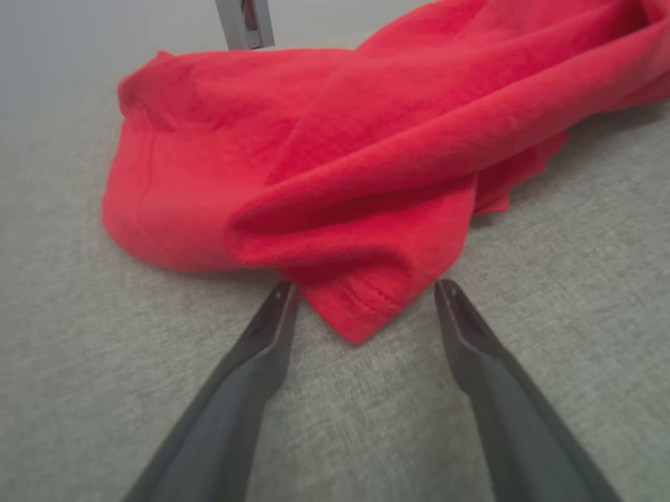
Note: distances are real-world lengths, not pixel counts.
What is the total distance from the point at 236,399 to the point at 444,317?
54mm

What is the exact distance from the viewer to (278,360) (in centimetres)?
8.3

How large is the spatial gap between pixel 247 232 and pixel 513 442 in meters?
0.079

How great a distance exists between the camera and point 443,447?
8.4 cm

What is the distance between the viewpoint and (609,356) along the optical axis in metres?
0.093

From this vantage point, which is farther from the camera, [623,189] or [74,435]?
[623,189]

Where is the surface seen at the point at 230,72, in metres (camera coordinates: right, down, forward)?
(-0.048, -0.083, 0.166)

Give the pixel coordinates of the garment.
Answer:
(359,139)

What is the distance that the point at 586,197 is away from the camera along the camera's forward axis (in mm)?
132

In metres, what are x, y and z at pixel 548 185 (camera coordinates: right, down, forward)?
(0.091, -0.028, 0.137)

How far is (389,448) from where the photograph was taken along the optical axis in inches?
3.36

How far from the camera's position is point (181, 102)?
170mm

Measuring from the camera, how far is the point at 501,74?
104 millimetres

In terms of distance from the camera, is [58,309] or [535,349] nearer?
[535,349]

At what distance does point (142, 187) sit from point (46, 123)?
119 mm

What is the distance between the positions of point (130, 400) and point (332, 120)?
10.5 centimetres

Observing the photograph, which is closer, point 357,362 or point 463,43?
point 357,362

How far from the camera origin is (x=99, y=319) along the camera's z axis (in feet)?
0.373
